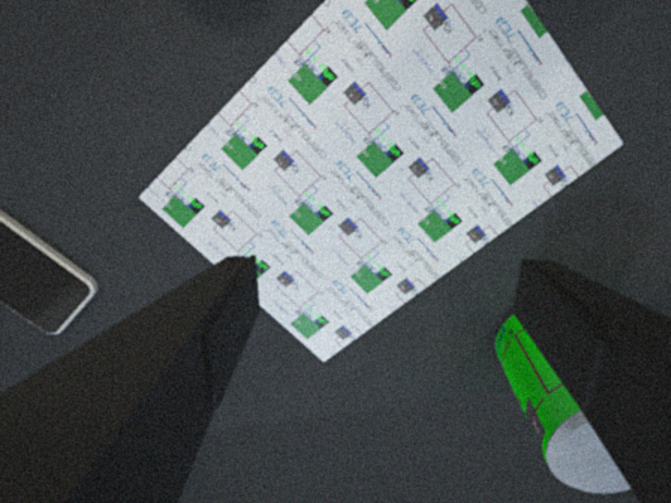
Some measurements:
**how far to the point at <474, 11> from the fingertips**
approx. 218 millimeters

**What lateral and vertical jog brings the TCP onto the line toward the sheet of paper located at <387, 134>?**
15 millimeters right, then 21 millimeters up

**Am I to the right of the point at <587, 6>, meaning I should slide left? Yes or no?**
no

